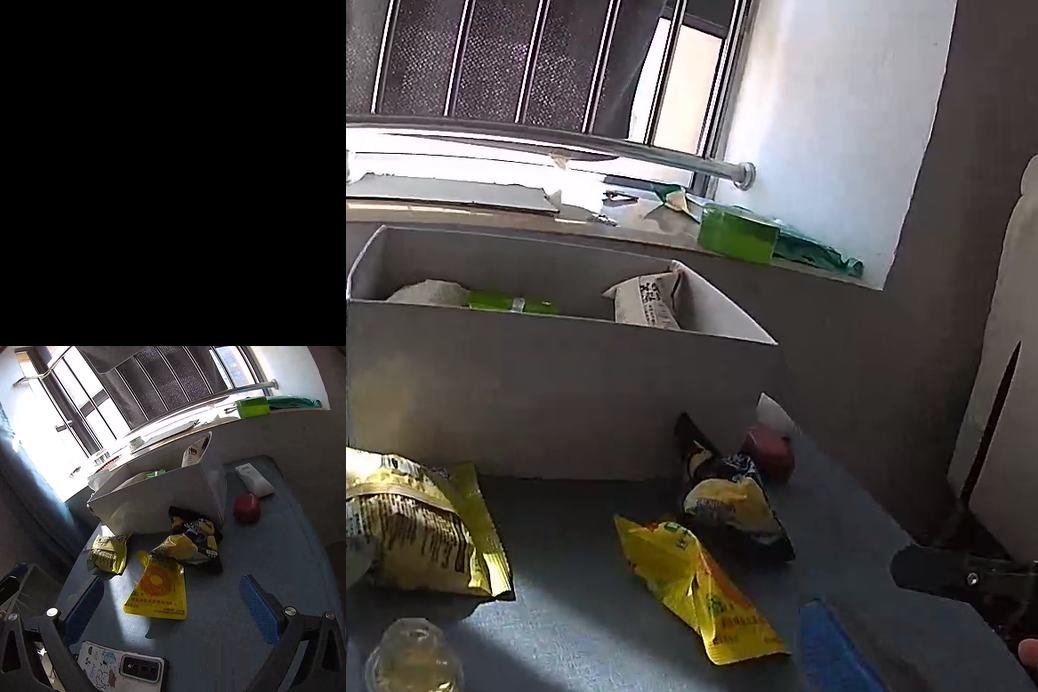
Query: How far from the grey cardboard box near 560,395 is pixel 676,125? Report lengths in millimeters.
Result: 922mm.
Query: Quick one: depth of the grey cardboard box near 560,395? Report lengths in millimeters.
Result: 337mm.
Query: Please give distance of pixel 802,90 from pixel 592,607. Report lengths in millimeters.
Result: 1020mm.
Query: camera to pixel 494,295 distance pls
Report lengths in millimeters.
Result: 479mm.
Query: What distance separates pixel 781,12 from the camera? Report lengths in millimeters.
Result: 1030mm.
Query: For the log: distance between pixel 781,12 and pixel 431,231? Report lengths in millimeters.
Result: 966mm.
